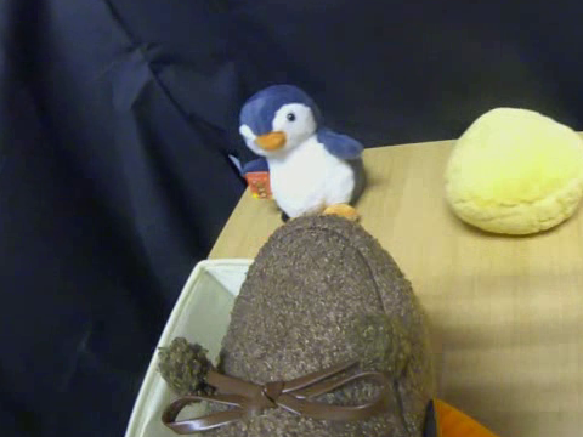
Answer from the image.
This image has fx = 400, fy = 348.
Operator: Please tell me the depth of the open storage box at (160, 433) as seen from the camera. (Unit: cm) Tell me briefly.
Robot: Close to 26.7cm.
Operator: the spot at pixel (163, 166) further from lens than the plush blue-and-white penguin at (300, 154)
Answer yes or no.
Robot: yes
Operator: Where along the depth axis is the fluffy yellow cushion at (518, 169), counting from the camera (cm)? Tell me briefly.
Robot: That's 33.6cm.
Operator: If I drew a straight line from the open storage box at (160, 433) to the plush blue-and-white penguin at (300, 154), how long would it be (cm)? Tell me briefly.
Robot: Around 38.0cm.
